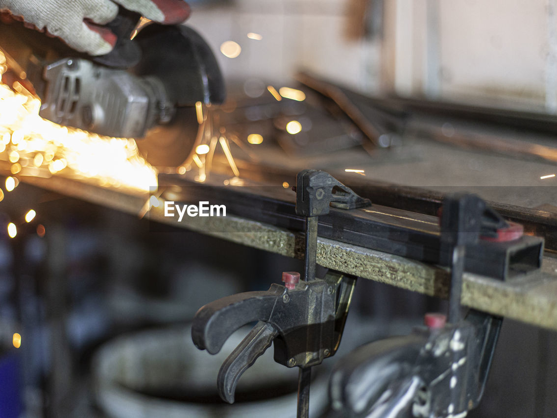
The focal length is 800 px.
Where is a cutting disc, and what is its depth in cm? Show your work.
Pixel: (172, 140)
Edges: (147, 161), (197, 118)
Span in the image = √((197 − 147)² + (161 − 118)²) = 66 px
True span ≈ 6.3 cm
Depth = focal length × true span ÷ span in the image = 800 × 6.3 ÷ 66 = 76.4 cm
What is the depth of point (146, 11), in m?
0.67
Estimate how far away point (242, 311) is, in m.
0.51
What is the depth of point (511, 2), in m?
0.91
